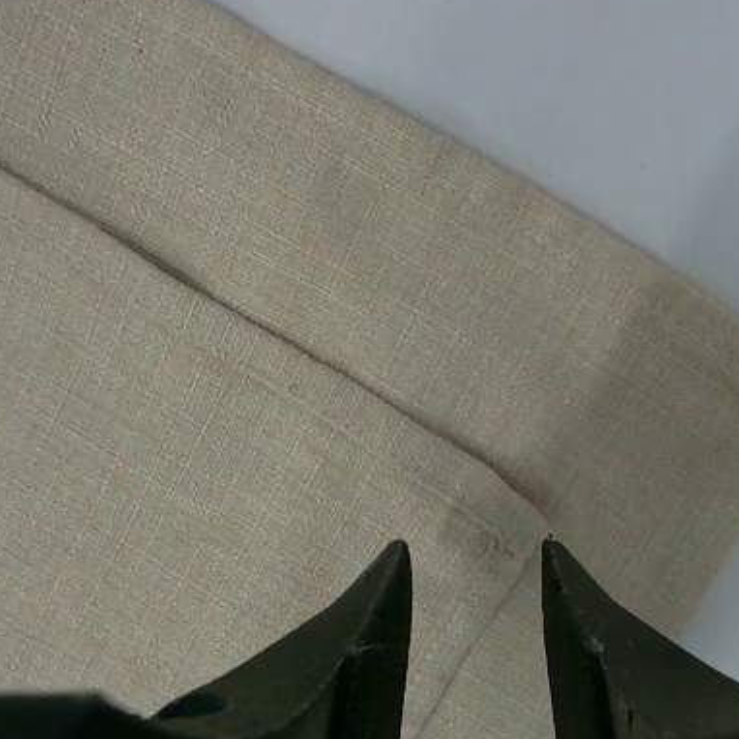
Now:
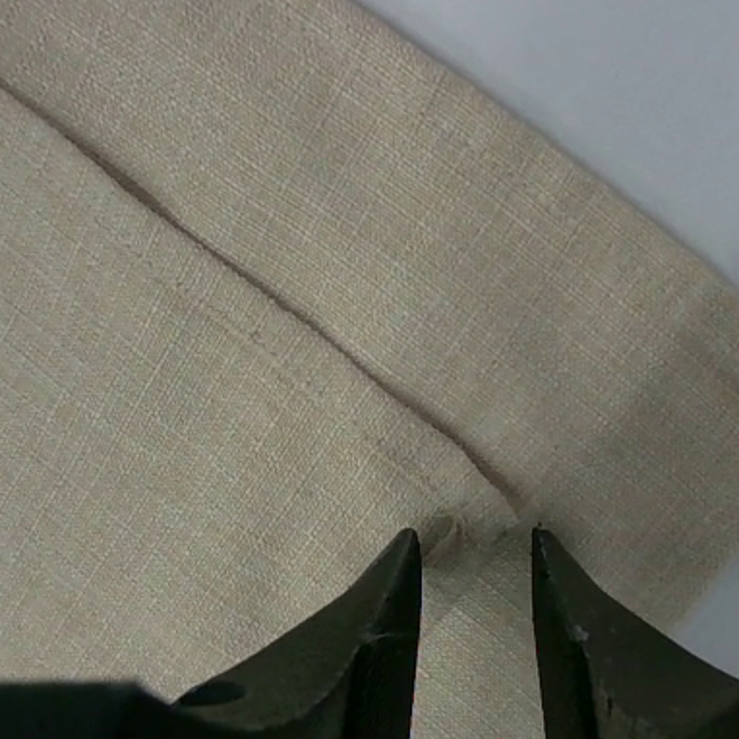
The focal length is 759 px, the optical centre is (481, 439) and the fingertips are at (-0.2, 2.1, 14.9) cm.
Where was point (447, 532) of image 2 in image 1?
[486, 546]
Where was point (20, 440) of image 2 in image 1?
[76, 511]
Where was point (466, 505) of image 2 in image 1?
[501, 519]
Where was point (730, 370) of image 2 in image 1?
[719, 369]
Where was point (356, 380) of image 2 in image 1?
[391, 416]
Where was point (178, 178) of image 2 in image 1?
[210, 256]
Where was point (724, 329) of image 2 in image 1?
[709, 334]
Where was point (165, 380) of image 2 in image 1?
[212, 438]
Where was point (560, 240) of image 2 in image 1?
[557, 274]
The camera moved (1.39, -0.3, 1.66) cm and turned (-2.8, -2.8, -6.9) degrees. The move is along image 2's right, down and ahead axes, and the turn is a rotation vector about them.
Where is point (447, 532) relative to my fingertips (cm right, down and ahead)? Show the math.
In image 1: (486, 546)
Lens distortion: small
With the camera's turn undone = (486, 546) rotated by (2.8, 2.8, 6.9) degrees = (512, 511)
Disparity in x = 512 − 447 = 65 px
Pixels from centre = 512 − 481 = 31 px
Depth = (focal length × move right − pixels from centre × move ahead) / disparity = (759 × 1.39 − 31 × 1.66) / 65 = (1055.01 − 51.46) / 65 = 1003.55 / 65 = 15.4 cm
Right of the camera = (x − centre x) × depth / focal length = (447 − 481) × 15.4 / 759 = -0.7 cm
Down from the camera = (y − centre y) × depth / focal length = (532 − 439) × 15.4 / 759 = 1.9 cm
From the fingertips = (right, down, depth) − fingertips = (-0.7, 1.9, 15.4) − (-0.2, 2.1, 14.9) = (-0.5, -0.2, 0.5) cm
Would the fingertips close on that exact spot? maybe
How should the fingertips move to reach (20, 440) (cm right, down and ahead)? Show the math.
In image 1: (76, 511)
Lens distortion: small
With the camera's turn undone = (76, 511) rotated by (2.8, 2.8, 6.9) degrees = (120, 427)
Disparity in x = 120 − 20 = 100 px
Pixels from centre = 120 − 481 = -361 px
Depth = (focal length × move right − pixels from centre × move ahead) / disparity = (759 × 1.39 − (-361) × 1.66) / 100 = (1055.01 − (-599.26)) / 100 = 1654.27 / 100 = 16.5 cm
Right of the camera = (x − centre x) × depth / focal length = (20 − 481) × 16.5 / 759 = -10.0 cm
Down from the camera = (y − centre y) × depth / focal length = (440 − 439) × 16.5 / 759 = 0.0 cm
From the fingertips = (right, down, depth) − fingertips = (-10.0, 0.0, 16.5) − (-0.2, 2.1, 14.9) = (-9.8, -2.1, 1.6) cm
Would the fingertips close on that exact spot? no
